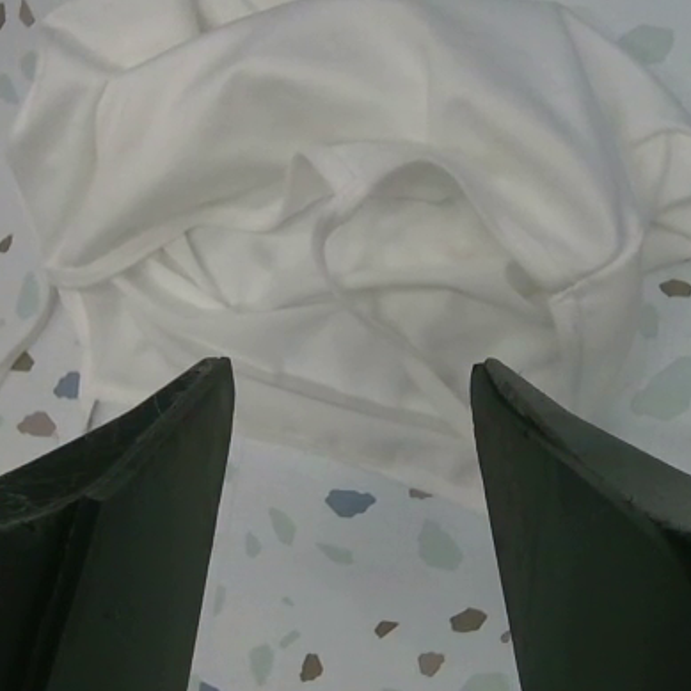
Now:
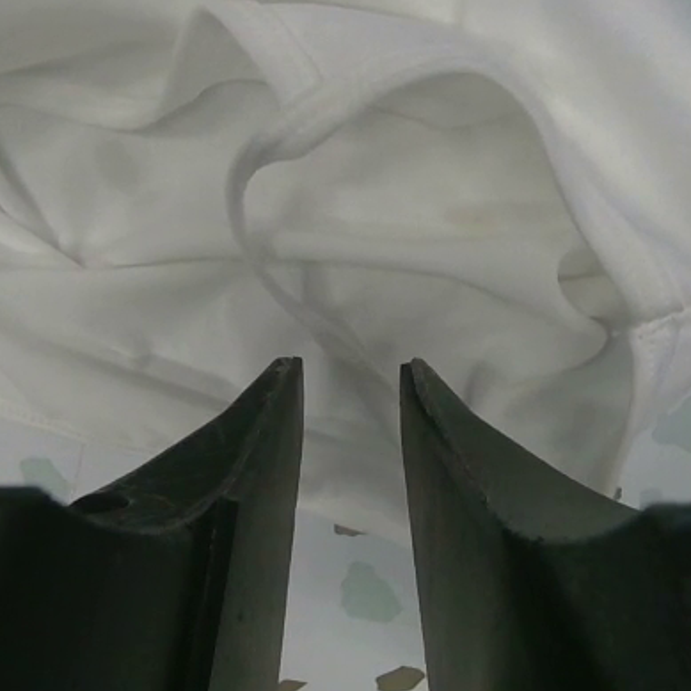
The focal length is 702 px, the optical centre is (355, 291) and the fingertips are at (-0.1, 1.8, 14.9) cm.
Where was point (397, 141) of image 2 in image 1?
[414, 213]
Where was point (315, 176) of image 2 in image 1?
[372, 242]
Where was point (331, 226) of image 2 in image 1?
[380, 268]
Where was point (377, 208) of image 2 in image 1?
[406, 254]
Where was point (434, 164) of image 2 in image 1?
[436, 225]
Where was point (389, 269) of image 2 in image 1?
[414, 288]
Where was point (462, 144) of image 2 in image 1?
[450, 211]
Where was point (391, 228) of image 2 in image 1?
[413, 264]
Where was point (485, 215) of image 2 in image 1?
[469, 251]
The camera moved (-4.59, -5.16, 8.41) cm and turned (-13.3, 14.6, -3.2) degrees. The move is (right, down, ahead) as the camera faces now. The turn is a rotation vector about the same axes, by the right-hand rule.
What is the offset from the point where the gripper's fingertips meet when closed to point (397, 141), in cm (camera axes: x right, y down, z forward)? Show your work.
In image 1: (414, 213)
Lens distortion: small
Corrected for the turn = (414, 213) rotated by (13.3, -14.6, 3.2) degrees = (241, 36)
Parallax in x = 241 − 397 = -156 px
Pixels from centre = 241 − 355 = -114 px
Depth = (focal length × move right − pixels from centre × move ahead) / parallax = (702 × (-4.59) − (-114) × 8.41) / (-156) = (-3222.18 − (-958.74)) / (-156) = -2263.44 / (-156) = 14.5 cm
Right of the camera = (x − centre x) × depth / focal length = (397 − 355) × 14.5 / 702 = 0.9 cm
Down from the camera = (y − centre y) × depth / focal length = (141 − 291) × 14.5 / 702 = -3.1 cm
From the fingertips = (right, down, depth) − fingertips = (0.9, -3.1, 14.5) − (-0.1, 1.8, 14.9) = (1.0, -4.9, -0.4) cm
Would closing now pinch that exact spot? no
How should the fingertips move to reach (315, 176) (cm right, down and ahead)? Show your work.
In image 1: (372, 242)
Lens distortion: small
Corrected for the turn = (372, 242) rotated by (13.3, -14.6, 3.2) degrees = (194, 64)
Parallax in x = 194 − 315 = -121 px
Pixels from centre = 194 − 355 = -161 px
Depth = (focal length × move right − pixels from centre × move ahead) / parallax = (702 × (-4.59) − (-161) × 8.41) / (-121) = (-3222.18 − (-1354.01)) / (-121) = -1868.17 / (-121) = 15.4 cm
Right of the camera = (x − centre x) × depth / focal length = (315 − 355) × 15.4 / 702 = -0.9 cm
Down from the camera = (y − centre y) × depth / focal length = (176 − 291) × 15.4 / 702 = -2.5 cm
From the fingertips = (right, down, depth) − fingertips = (-0.9, -2.5, 15.4) − (-0.1, 1.8, 14.9) = (-0.8, -4.3, 0.5) cm
Would closing now pinch that exact spot? no
